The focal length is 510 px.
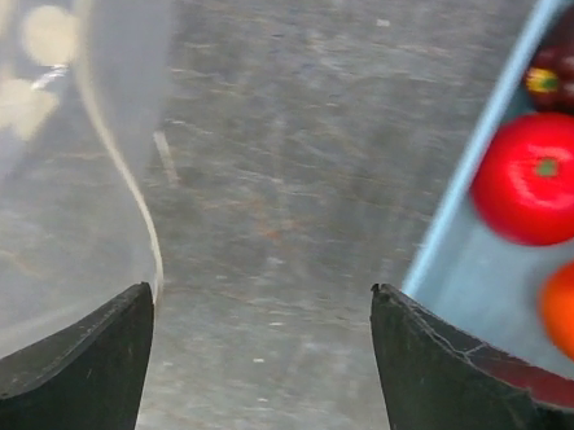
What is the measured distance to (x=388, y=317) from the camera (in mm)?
129

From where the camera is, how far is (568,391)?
74 millimetres

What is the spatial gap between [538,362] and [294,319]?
6.25 inches

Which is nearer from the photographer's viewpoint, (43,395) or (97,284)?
(43,395)

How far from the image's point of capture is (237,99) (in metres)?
0.380

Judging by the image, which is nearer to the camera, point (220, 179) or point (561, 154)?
point (561, 154)

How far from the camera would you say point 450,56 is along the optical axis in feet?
1.228

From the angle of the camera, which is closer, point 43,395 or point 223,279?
point 43,395

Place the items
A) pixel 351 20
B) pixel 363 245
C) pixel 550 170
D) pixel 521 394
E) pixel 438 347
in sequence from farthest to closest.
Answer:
pixel 351 20 → pixel 363 245 → pixel 550 170 → pixel 438 347 → pixel 521 394

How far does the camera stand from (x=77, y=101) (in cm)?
38.9

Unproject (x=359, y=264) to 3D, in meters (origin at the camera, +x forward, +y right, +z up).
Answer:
(0.348, 0.049, -0.034)

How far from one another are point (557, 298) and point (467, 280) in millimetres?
59

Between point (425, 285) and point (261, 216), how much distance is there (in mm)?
122

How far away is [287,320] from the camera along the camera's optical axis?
1.128ft

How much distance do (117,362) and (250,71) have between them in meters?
0.308

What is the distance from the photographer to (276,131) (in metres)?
0.372

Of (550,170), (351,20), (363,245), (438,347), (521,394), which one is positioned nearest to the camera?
(521,394)

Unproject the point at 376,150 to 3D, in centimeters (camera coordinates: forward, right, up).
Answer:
(36.4, 6.3, 4.5)

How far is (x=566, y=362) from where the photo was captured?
32.4cm

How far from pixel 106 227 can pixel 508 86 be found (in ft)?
0.913

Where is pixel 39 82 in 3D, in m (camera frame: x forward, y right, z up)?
(0.395, -0.197, 0.105)

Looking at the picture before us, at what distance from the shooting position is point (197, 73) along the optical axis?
1.268 feet

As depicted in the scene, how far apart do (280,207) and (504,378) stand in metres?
0.285
